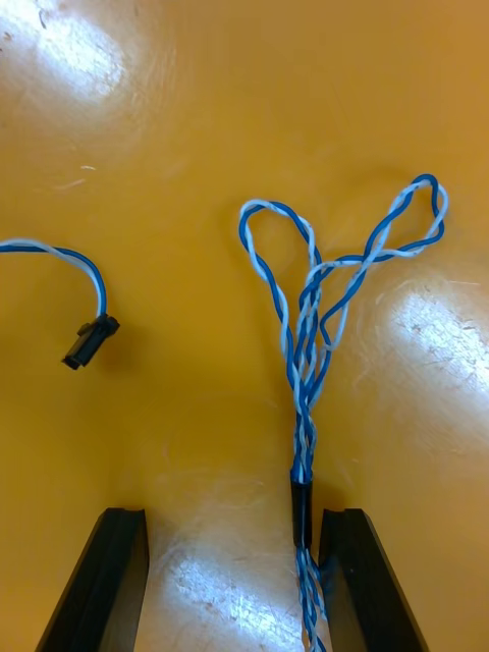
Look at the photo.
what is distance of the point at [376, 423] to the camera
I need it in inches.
Roughly 3.9 in
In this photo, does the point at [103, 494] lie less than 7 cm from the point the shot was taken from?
No
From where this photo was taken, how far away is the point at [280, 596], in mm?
Roughly 109 mm
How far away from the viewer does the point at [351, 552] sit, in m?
Roughly 0.086 m
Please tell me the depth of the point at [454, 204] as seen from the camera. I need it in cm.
Roughly 8.6 cm
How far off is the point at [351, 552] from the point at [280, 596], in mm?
Roughly 36 mm
